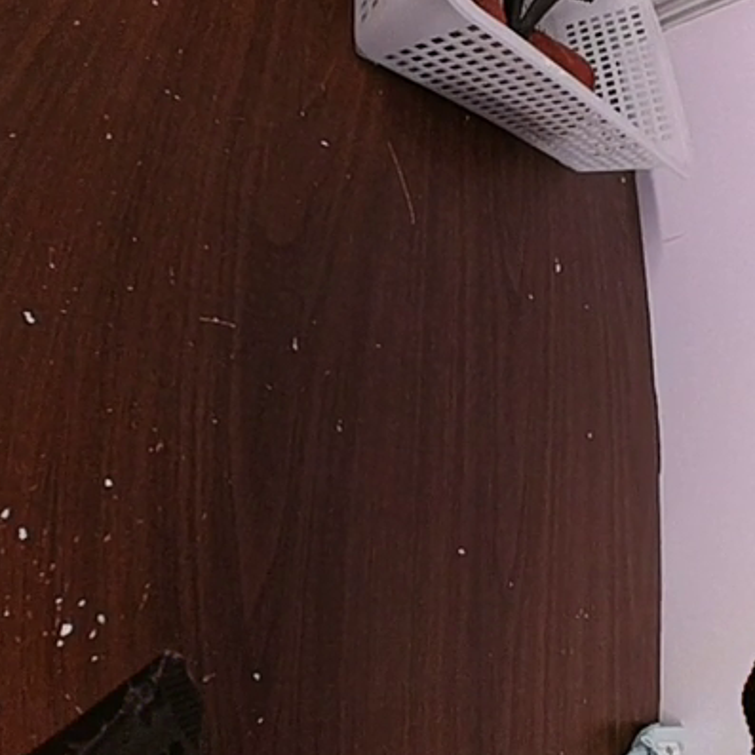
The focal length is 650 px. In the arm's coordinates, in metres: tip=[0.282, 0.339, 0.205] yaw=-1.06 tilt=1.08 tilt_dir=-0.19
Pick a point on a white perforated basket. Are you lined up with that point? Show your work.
White perforated basket: at (421, 25)
Spot straight below the gripper: (93, 603)
Error right in the picture ≈ 0.104 m
Error up in the picture ≈ 0.314 m
Picture right, in the arm's axes = (cos(yaw), sin(yaw)) = (cos(-1.06), sin(-1.06)) = (0.489, -0.872)
Picture up, in the arm's axes = (-sin(yaw), cos(yaw)) = (0.872, 0.489)
Move = error right · picture right + error up · picture up = 0.104 · (0.489, -0.872) + 0.314 · (0.872, 0.489) = (0.325, 0.063) m
New position = tip + move = (0.282, 0.339) + (0.325, 0.063) = (0.607, 0.402) m
Length of the move = √(0.325² + 0.063²) = 0.331 m
Lined up (within 0.02 m)? 0.331 ≥ 0.02, so no
